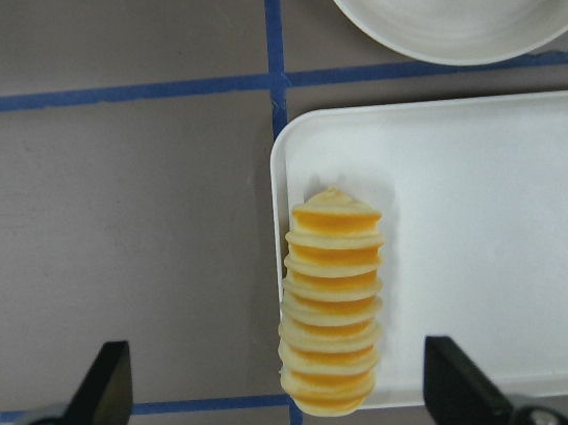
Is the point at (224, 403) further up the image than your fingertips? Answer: No.
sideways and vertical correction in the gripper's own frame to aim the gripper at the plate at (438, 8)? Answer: 10.9 centimeters right; 14.6 centimeters up.
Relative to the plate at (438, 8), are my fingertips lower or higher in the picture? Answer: Lower.
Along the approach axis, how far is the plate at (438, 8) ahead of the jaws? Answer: 15.1 centimeters.
